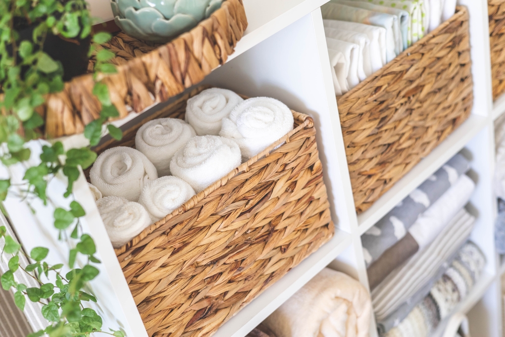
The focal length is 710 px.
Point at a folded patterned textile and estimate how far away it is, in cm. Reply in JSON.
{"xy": [419, 273], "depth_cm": 115.2}
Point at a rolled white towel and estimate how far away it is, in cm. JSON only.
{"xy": [257, 124], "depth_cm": 84.1}
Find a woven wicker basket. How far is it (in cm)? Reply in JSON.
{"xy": [406, 109], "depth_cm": 99.3}
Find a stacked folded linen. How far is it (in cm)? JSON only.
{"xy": [423, 230], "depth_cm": 112.7}
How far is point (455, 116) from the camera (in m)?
1.08
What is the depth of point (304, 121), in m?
0.86
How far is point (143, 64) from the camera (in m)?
0.66
